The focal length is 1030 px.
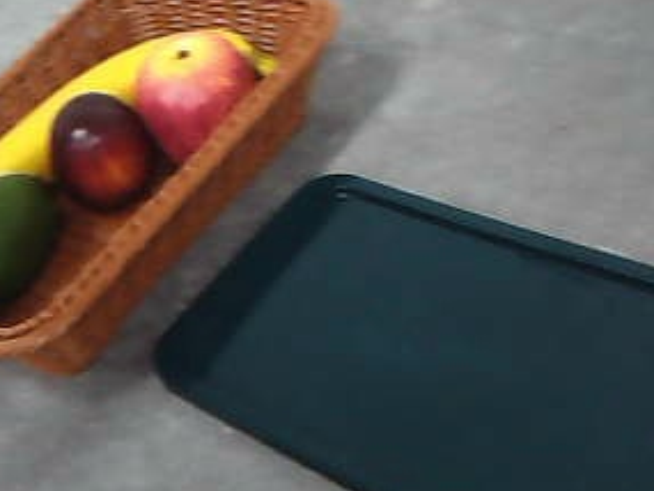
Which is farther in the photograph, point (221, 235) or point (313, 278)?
point (221, 235)

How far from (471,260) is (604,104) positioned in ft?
0.43

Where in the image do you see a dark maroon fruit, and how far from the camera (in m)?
[97, 150], 0.561 m

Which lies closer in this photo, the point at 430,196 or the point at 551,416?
the point at 551,416

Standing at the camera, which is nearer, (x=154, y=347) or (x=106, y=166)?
(x=154, y=347)

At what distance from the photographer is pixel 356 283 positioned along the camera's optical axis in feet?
1.72

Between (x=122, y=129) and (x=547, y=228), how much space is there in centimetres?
23.2

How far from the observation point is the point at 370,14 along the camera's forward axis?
699 millimetres

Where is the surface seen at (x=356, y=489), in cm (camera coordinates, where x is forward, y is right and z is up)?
(43.9, 1.3, -10.4)

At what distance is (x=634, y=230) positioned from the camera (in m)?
0.52

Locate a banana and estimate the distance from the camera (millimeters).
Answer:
[47,127], 599 millimeters

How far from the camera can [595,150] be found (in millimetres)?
561

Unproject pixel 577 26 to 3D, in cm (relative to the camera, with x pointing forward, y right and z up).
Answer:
(64.0, 14.7, 13.0)

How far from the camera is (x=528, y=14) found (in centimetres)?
65.9

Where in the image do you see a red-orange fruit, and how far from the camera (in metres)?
(196, 95), 0.566 metres

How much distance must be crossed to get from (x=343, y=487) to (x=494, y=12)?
1.145 feet

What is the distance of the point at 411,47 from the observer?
66.3cm

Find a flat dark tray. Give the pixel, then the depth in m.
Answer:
(483, 382), 0.466 m

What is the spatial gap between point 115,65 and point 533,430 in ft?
1.10

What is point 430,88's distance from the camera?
0.63 metres

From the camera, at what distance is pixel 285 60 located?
0.57 meters
